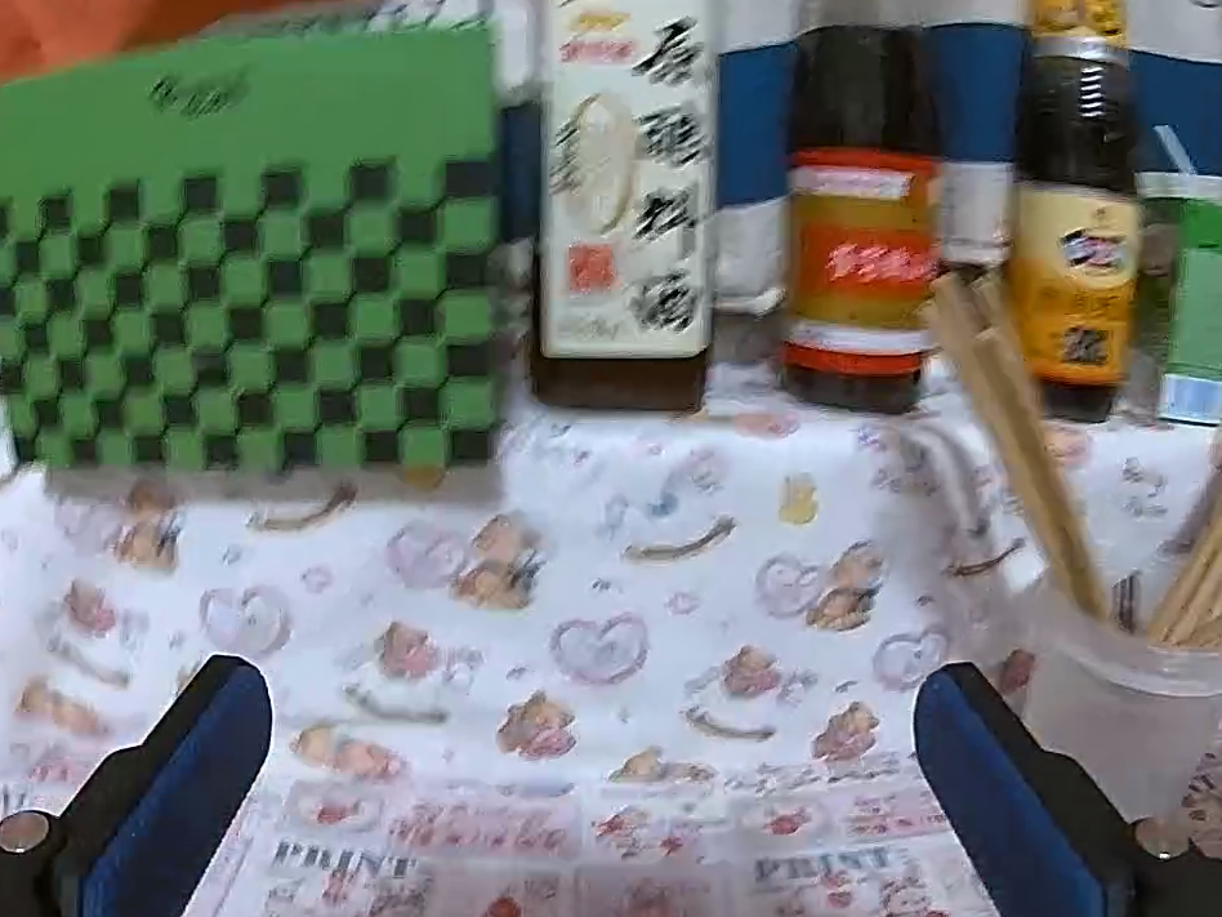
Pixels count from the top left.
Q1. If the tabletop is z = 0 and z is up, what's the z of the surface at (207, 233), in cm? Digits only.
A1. 22

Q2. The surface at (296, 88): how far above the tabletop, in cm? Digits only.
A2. 26

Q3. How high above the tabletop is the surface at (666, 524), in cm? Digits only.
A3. 11

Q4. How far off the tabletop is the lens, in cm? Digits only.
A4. 21

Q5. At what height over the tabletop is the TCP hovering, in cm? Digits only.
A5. 15

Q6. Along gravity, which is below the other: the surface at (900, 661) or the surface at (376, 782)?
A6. surface at (376, 782)

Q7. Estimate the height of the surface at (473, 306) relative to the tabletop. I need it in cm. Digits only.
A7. 19

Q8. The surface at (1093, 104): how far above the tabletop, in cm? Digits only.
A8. 29

